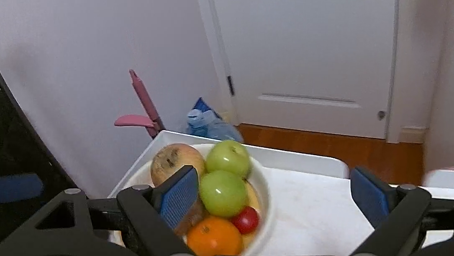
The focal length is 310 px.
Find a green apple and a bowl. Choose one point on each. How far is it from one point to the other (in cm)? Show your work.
Green apple: at (222, 188), depth ≈ 31.2 cm
Bowl: at (257, 178), depth ≈ 37.9 cm
Offset in the image plane ≈ 3.4 cm
Depth offset = 37.9 - 31.2 = 6.7 cm
Straight-line distance = √(offset in the image plane² + depth offset²) = √(3.4² + 6.7²) = 7.5 cm
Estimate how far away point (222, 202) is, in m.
0.31
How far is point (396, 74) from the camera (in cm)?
121.6
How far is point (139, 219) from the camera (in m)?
0.07
